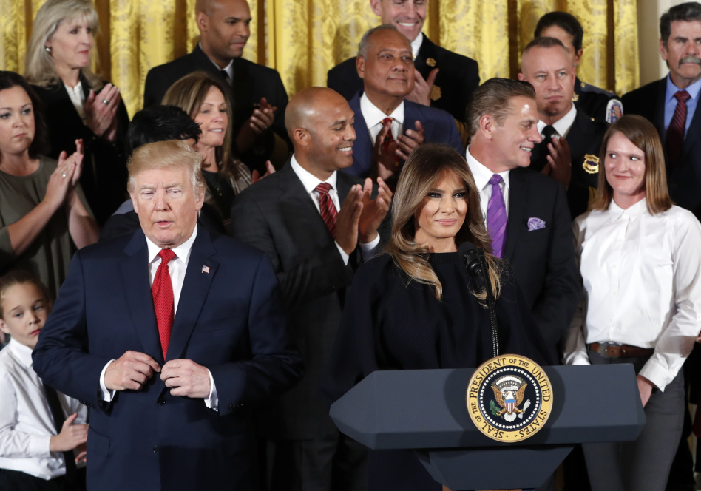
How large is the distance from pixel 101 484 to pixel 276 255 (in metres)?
1.94

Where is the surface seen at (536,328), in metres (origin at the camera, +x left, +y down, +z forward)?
(-0.54, 0.24, 4.89)

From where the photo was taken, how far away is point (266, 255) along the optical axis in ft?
16.7

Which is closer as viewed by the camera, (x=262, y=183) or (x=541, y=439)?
(x=541, y=439)

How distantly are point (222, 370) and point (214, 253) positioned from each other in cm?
45

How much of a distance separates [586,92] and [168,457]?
4913mm

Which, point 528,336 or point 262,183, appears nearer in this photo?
point 528,336

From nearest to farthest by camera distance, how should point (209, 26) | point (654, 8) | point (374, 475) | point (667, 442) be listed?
1. point (374, 475)
2. point (667, 442)
3. point (209, 26)
4. point (654, 8)

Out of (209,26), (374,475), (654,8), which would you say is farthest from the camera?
(654,8)

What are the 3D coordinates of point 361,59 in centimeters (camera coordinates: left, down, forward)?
(-5, -92, 835)

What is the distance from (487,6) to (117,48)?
228 cm

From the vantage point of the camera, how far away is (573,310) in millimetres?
6632

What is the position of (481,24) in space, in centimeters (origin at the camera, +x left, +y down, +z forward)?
(-80, -136, 1044)

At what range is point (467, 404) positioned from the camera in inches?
131

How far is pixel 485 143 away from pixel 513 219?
0.45 metres

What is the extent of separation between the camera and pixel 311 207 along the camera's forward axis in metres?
6.68

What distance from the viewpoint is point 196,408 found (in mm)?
4738

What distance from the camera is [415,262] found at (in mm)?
4828

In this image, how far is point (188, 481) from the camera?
4.65m

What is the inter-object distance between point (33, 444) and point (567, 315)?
82.2 inches

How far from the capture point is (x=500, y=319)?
190 inches

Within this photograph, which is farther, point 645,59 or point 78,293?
point 645,59

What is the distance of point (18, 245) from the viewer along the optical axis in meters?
7.36
